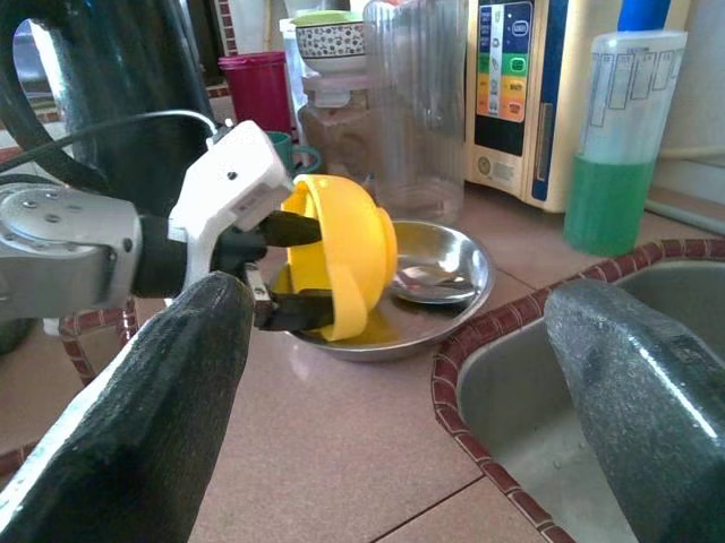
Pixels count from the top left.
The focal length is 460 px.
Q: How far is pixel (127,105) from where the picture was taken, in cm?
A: Around 44.2 centimeters.
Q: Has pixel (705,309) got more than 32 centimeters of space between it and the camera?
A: Yes.
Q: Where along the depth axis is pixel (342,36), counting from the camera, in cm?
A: Roughly 44.7 centimeters.
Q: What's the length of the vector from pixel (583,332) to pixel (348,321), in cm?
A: Estimated: 19.9 centimeters.
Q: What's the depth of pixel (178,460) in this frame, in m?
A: Close to 0.065 meters.
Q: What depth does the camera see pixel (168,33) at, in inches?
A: Depth: 17.5 inches.
